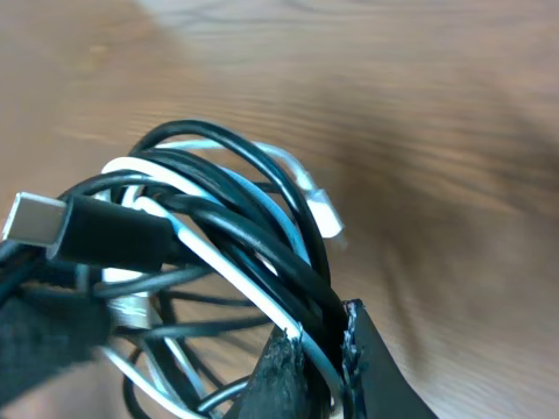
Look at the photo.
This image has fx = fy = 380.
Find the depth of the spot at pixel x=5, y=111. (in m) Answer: 0.741 m
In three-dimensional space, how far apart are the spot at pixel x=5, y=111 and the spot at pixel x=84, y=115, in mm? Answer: 149 mm
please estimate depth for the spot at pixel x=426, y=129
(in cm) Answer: 30.8 cm
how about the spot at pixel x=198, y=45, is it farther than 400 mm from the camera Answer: yes
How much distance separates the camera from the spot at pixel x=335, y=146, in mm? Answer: 357 mm
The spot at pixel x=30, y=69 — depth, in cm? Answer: 75.4 cm
